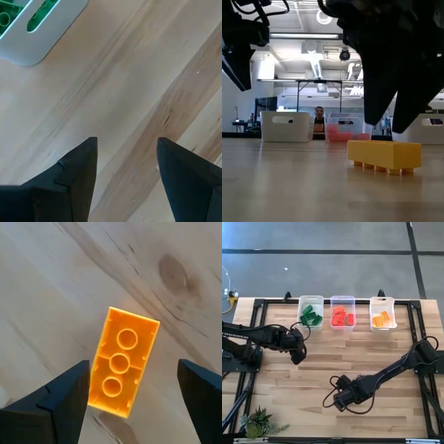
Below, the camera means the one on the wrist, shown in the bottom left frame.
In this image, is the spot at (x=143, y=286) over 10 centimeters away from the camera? yes
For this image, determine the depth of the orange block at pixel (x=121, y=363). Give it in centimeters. 12.1 centimeters
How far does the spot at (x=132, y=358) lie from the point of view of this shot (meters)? 0.121 meters
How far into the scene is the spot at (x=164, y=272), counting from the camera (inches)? 5.4 inches
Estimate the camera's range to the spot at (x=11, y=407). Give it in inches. 2.4 inches
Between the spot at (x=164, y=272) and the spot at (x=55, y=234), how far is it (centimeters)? 8.4 centimeters
